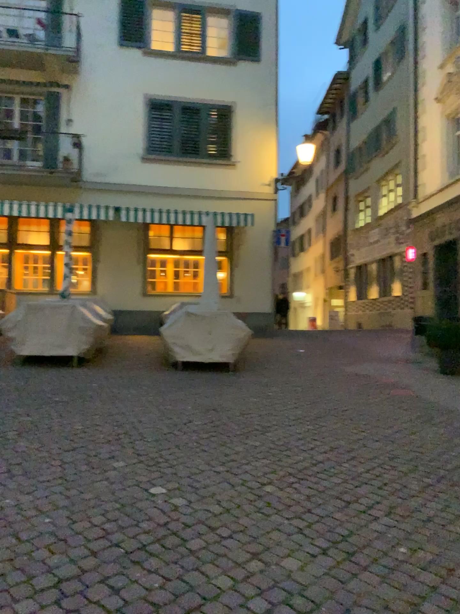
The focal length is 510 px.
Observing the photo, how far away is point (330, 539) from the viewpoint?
2.78 metres

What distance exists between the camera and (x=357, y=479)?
363cm

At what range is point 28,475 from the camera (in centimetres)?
343

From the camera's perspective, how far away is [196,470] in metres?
3.68

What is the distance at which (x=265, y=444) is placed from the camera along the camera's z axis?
4348 mm

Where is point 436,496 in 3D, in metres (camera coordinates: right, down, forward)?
(1.38, 1.30, 3.39)

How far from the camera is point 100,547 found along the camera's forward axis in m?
2.60

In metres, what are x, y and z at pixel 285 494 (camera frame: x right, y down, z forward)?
(0.37, 1.27, 3.35)

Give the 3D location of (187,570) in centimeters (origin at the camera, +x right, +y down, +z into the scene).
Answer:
(-20, 128, 242)

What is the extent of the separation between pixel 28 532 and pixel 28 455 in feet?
3.79

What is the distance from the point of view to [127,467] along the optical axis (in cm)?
364

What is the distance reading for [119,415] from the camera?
487cm

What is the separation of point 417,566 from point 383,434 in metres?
2.21

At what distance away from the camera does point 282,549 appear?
266 cm
